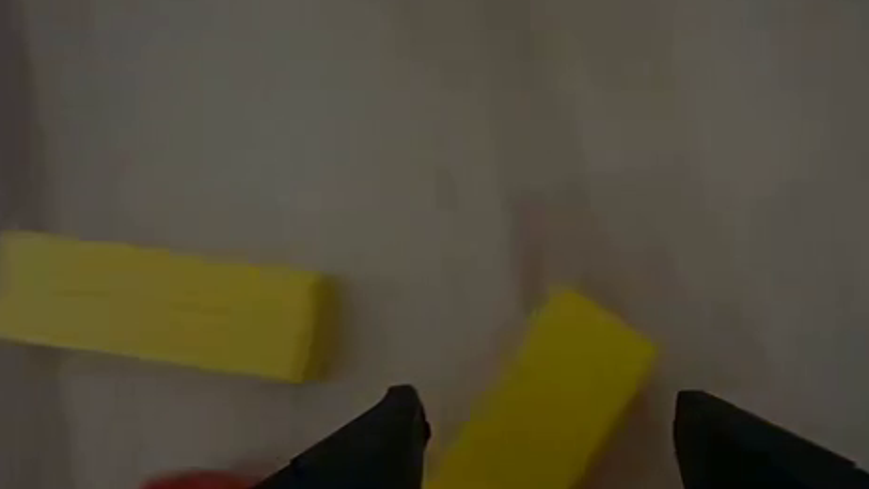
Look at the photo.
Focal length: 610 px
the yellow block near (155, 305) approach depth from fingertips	0.026 metres
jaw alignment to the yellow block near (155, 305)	0.085 metres left; 0.013 metres up
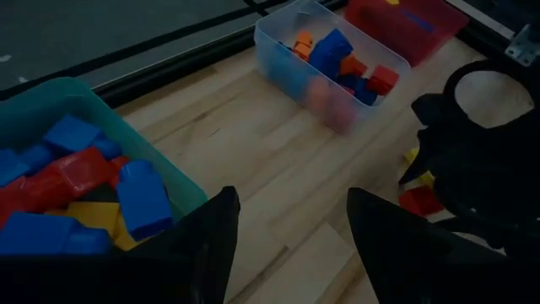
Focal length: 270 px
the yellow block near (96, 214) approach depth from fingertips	0.092 metres
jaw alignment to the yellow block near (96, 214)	0.152 metres left; 0.064 metres down
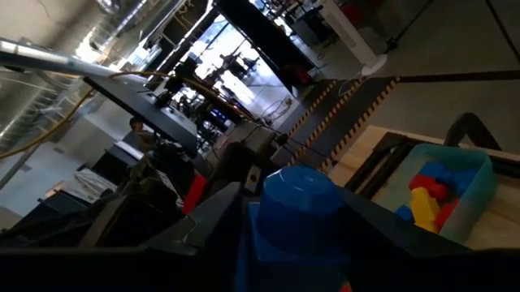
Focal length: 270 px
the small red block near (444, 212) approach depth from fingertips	0.251 metres
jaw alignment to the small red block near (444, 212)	0.271 metres right; 0.181 metres down
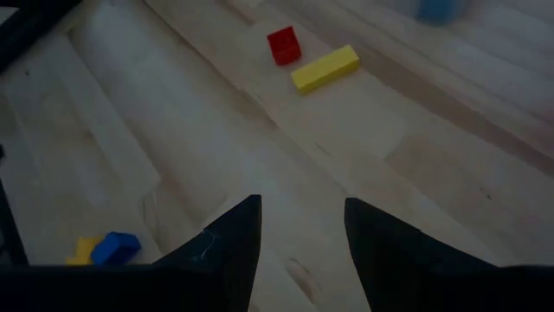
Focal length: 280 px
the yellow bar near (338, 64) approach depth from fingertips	0.224 metres
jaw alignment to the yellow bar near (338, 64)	0.051 metres right; 0.043 metres up
